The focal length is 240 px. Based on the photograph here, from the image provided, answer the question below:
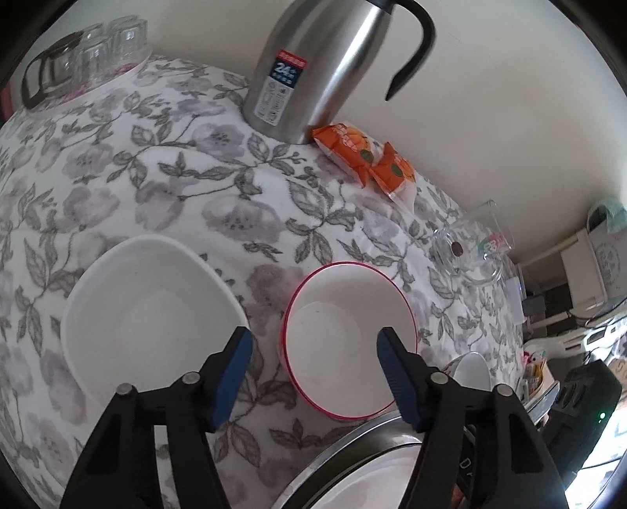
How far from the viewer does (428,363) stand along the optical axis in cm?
25.7

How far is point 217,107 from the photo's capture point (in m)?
0.255

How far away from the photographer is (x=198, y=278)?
13.3 cm

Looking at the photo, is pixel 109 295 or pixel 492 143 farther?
pixel 492 143

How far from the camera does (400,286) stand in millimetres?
275

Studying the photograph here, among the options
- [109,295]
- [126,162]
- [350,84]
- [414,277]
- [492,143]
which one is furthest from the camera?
[492,143]

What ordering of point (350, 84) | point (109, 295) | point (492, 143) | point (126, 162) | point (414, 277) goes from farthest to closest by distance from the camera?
point (492, 143) > point (414, 277) > point (350, 84) > point (126, 162) > point (109, 295)

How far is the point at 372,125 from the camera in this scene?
37.3 centimetres

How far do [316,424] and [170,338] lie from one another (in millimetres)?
141

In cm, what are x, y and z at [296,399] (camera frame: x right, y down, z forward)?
(-1.4, 11.0, 18.2)

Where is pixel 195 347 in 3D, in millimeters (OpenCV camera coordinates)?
(-90, 60, 164)

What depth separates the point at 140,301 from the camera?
15.4cm

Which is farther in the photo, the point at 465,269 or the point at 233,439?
the point at 465,269

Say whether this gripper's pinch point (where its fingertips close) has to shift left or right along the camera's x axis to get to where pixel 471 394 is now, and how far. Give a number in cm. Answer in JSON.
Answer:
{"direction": "right", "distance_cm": 5.7}

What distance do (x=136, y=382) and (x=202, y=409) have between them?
127mm

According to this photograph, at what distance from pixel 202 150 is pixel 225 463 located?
0.303 metres

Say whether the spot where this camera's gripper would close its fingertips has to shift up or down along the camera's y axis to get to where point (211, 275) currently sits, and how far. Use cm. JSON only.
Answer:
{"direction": "up", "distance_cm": 3.1}

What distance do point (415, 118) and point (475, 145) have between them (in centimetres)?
13.7

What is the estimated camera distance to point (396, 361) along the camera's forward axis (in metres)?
0.087

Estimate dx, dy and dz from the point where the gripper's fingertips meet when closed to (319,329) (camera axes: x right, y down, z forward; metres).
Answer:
(0.006, 0.020, 0.082)

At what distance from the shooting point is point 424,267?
0.303m

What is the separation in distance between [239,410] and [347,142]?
0.311 metres

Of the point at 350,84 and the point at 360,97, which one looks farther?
the point at 360,97

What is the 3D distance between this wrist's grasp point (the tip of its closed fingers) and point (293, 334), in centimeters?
7.6

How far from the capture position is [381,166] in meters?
0.288

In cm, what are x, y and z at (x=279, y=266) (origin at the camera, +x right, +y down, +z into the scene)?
(-2.9, -0.2, 21.6)

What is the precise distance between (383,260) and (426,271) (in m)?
0.077
